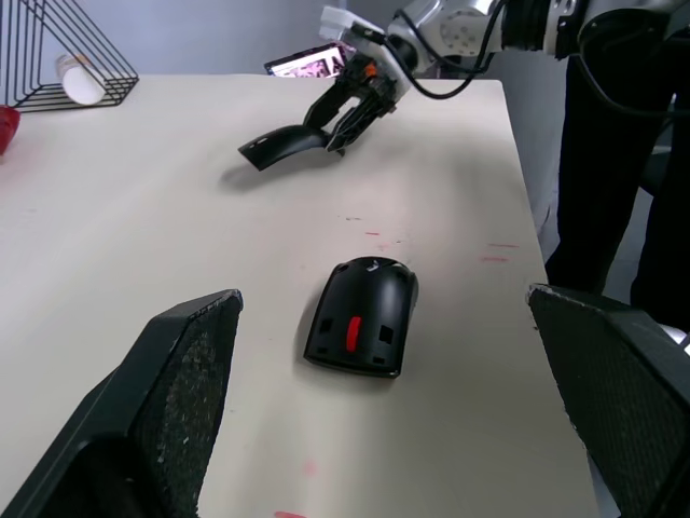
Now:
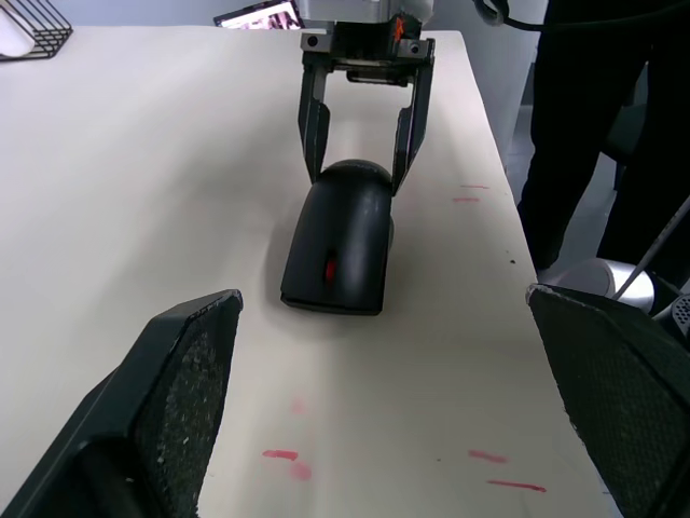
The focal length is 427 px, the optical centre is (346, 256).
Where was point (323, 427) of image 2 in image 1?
[336, 492]
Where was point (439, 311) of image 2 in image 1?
[458, 378]
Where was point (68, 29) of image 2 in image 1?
[134, 78]
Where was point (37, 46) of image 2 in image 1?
[106, 95]
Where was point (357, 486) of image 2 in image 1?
out of view
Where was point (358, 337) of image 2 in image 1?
[376, 399]
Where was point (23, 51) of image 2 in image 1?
[94, 99]
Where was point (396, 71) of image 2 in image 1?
moved
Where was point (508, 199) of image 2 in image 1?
[537, 258]
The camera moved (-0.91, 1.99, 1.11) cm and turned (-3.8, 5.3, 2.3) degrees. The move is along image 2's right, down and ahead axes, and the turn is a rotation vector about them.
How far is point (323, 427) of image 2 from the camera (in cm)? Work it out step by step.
Same point in image 1: (336, 492)
Lens distortion: small
Corrected for the turn = (336, 492) rotated by (3.8, -5.3, -2.3) degrees = (306, 458)
Shift in y = 458 - 427 = 31 px
Pixels from centre = 458 - 256 = 202 px
Depth = (focal length * move down - pixels from centre * move ahead) / shift = (427 * 1.99 - 202 * 1.11) / 31 = (849.73 - 224.22) / 31 = 625.51 / 31 = 20.2 cm
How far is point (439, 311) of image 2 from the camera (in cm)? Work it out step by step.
Same point in image 1: (458, 378)
Lens distortion: small
Corrected for the turn = (458, 378) rotated by (3.8, -5.3, -2.3) degrees = (419, 342)
Shift in y = 342 - 311 = 31 px
Pixels from centre = 342 - 256 = 86 px
Depth = (focal length * move down - pixels from centre * move ahead) / shift = (427 * 1.99 - 86 * 1.11) / 31 = (849.73 - 95.46) / 31 = 754.27 / 31 = 24.3 cm
